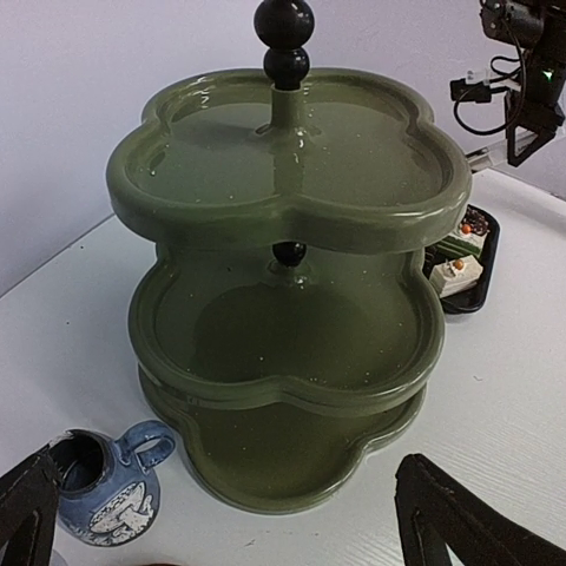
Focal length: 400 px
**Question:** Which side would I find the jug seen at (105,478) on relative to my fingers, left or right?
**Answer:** left

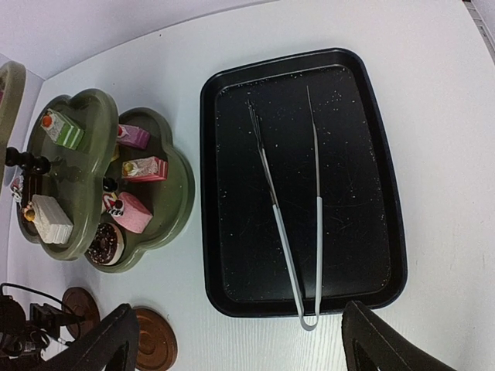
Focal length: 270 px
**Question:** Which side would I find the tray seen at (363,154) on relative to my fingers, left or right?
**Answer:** right

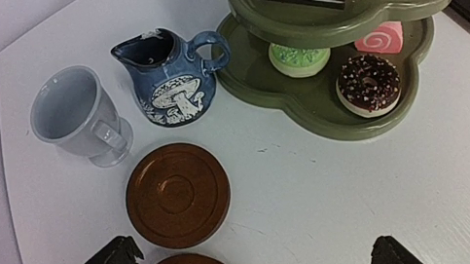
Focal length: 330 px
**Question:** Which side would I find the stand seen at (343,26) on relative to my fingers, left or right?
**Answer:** right

